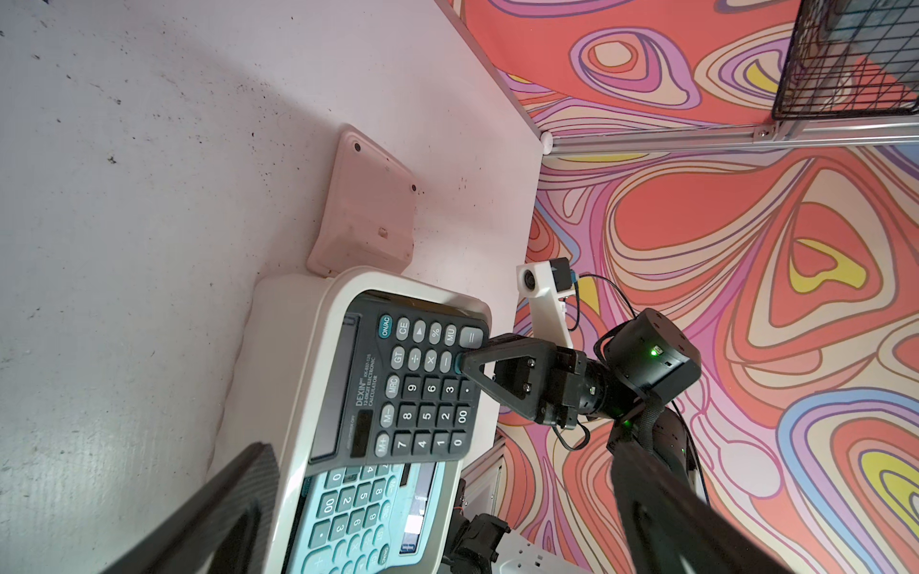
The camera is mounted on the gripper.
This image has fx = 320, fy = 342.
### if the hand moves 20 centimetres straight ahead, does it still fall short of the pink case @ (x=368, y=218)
Yes

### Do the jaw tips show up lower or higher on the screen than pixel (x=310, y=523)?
Higher

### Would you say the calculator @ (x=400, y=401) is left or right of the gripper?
left

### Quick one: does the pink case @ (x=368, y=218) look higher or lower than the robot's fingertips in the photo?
Higher

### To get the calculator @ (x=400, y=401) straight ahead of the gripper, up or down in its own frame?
Down

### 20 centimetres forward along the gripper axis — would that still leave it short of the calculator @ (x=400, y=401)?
No

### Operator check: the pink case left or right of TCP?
left

